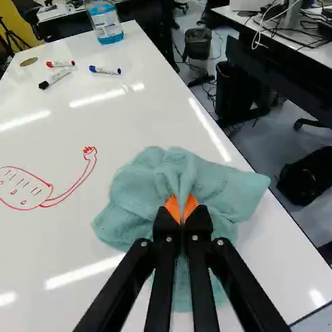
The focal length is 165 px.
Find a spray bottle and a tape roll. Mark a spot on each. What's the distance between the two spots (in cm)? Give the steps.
Spray bottle: at (104, 24), depth: about 62.2 cm
Tape roll: at (28, 61), depth: about 65.1 cm
Gap in the image plane: about 35.0 cm
Depth gap = 65.1 - 62.2 = 2.9 cm
Distance = sqrt(gap in the image plane^2 + depth gap^2) = sqrt(35.0^2 + 2.9^2) = 35.1 cm
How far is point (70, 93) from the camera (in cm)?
48.0
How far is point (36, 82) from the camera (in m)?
0.54
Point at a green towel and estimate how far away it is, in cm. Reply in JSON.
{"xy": [139, 187], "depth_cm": 20.4}
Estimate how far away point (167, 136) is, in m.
0.35
